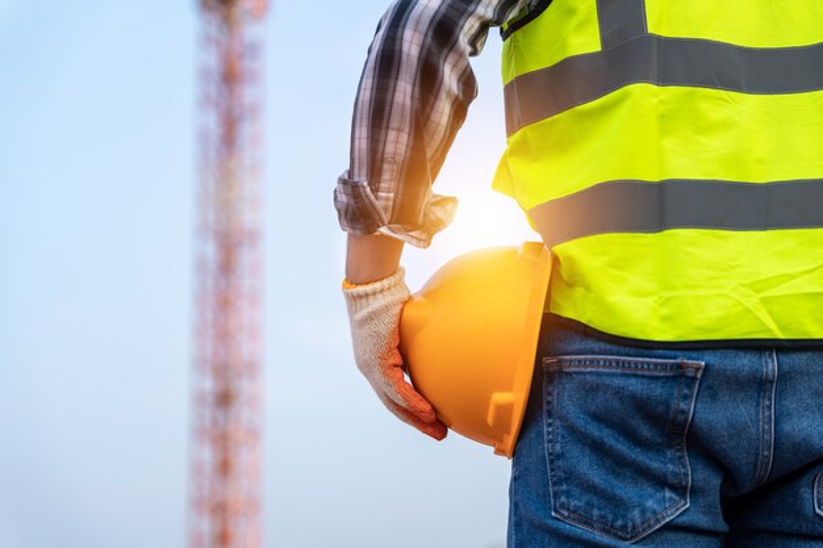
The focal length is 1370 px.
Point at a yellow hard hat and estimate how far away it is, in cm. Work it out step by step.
Location: (479, 339)
Edges: (463, 434), (494, 247)
Size in the image = √((494 − 463)² + (434 − 247)²) = 190 px
Physical size ≈ 19.0 cm
Depth = focal length × physical size ÷ size in the image = 1370 × 19.0 ÷ 190 = 137.0 cm
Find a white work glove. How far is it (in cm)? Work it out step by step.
Location: (384, 350)
Edges: (364, 284), (437, 439)
Size in the image = √((437 − 364)² + (439 − 284)²) = 171 px
Physical size ≈ 17.9 cm
Depth = focal length × physical size ÷ size in the image = 1370 × 17.9 ÷ 171 = 143.4 cm
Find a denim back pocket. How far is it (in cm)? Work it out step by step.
Location: (618, 440)
Edges: (618, 538), (619, 358)
Size in the image = √((619 − 618)² + (538 − 358)²) = 180 px
Physical size ≈ 16.6 cm
Depth = focal length × physical size ÷ size in the image = 1370 × 16.6 ÷ 180 = 126.3 cm
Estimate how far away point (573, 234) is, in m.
1.312
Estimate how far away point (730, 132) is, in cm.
128.7
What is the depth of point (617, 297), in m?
1.272
